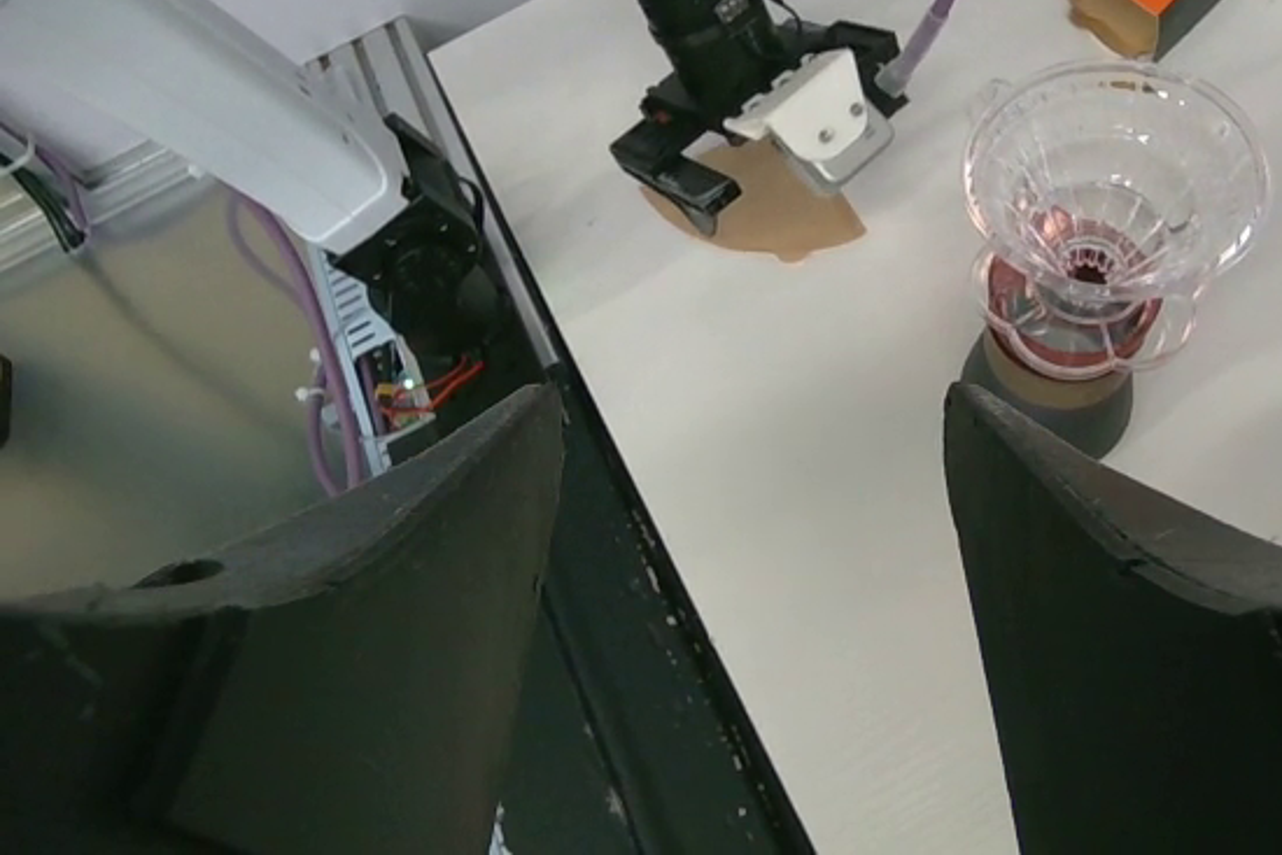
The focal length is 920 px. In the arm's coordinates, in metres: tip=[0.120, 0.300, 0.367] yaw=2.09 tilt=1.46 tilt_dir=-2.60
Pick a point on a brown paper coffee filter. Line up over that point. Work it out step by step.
Brown paper coffee filter: at (779, 215)
Spot straight below the gripper: (888, 717)
Error right in the image ≈ -0.047 m
Error up in the image ≈ 0.296 m
Image right, in the arm's axes = (cos(yaw), sin(yaw)) = (cos(2.09), sin(2.09)) = (-0.496, 0.868)
Image up, in the arm's axes = (-sin(yaw), cos(yaw)) = (-0.868, -0.496)
Move = error right * image right + error up * image up = -0.047 * (-0.496, 0.868) + 0.296 * (-0.868, -0.496) = (-0.234, -0.188) m
Goal = tip + move = (0.120, 0.300) + (-0.234, -0.188) = (-0.114, 0.112) m
Distance to move = sqrt((-0.234)^2 + (-0.188)^2) = 0.300 m
Lined up before the move (within 0.02 m)? 0.300 >= 0.02, so no
